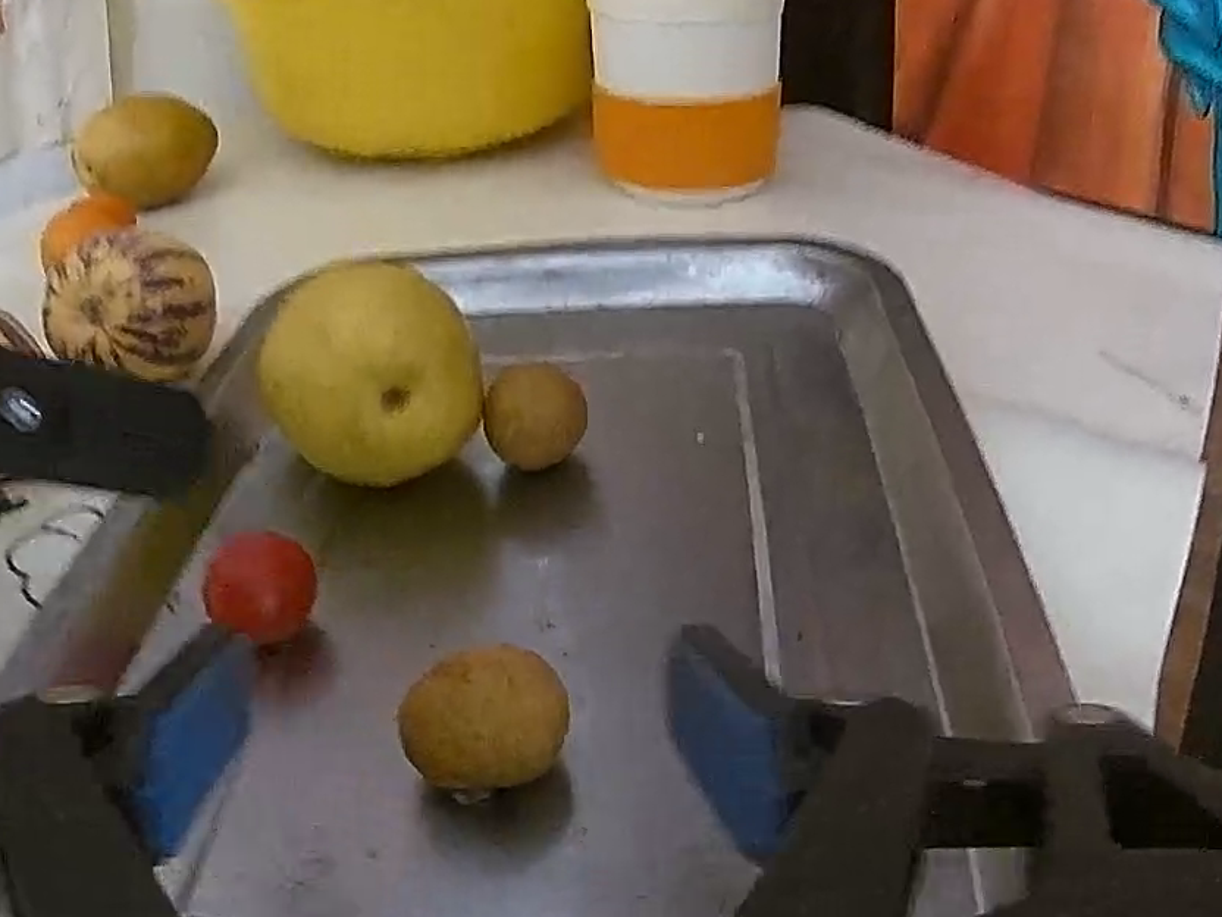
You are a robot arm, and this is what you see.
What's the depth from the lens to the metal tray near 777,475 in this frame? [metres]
Close to 0.256 m.
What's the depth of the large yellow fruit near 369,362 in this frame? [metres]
Close to 0.243 m.
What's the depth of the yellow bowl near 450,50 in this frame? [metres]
Close to 0.442 m.
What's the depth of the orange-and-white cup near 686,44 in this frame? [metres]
Close to 0.397 m.
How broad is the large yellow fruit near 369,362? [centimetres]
Approximately 5.0 cm.
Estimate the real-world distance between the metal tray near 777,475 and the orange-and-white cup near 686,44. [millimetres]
That's roughly 207 mm.
